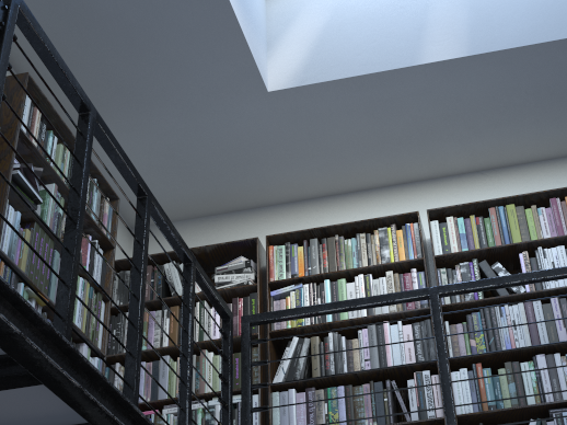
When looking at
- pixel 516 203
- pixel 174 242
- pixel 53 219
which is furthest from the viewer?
pixel 516 203

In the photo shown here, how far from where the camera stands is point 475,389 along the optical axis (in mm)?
4676

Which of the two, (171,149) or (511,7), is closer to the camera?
(511,7)

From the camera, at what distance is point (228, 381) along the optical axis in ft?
13.8

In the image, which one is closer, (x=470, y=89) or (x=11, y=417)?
(x=11, y=417)

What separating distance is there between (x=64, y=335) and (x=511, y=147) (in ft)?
11.1

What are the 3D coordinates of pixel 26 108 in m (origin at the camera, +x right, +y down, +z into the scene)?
(-1.10, -0.45, 4.24)

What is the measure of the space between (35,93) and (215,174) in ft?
4.80

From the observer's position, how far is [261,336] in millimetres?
5123

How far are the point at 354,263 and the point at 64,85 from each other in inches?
100

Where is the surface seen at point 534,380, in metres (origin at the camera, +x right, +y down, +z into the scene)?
(1.20, 0.80, 4.62)

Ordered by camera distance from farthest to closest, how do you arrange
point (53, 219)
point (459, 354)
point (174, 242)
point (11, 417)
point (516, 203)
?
point (516, 203) > point (459, 354) > point (53, 219) > point (174, 242) > point (11, 417)

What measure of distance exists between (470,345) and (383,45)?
1570 millimetres

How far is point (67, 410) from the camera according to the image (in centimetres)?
303

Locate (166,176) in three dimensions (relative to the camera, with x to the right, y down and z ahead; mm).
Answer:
(-657, -205, 5556)

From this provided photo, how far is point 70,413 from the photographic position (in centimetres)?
305

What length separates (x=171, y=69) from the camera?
4772 millimetres

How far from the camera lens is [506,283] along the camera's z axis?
13.7 ft

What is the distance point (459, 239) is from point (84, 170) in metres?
2.64

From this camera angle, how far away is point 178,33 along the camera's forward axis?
4.56 metres

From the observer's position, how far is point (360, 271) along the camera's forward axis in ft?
16.9

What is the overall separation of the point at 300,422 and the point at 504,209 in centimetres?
154
